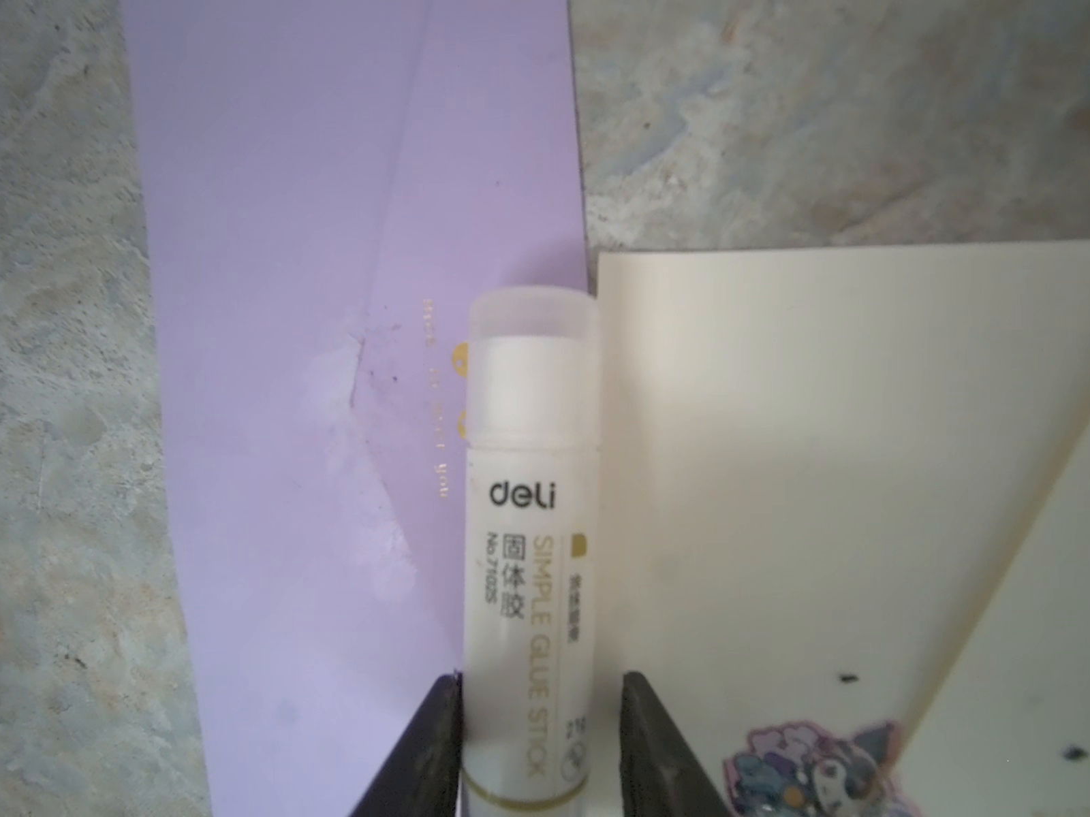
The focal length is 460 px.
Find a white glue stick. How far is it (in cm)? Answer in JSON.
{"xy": [531, 530], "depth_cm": 7.8}
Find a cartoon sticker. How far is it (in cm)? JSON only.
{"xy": [813, 768], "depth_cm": 9.1}
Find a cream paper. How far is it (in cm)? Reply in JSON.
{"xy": [855, 460], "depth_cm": 8.8}
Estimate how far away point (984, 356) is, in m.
0.083
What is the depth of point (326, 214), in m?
0.111
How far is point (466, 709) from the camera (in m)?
0.084
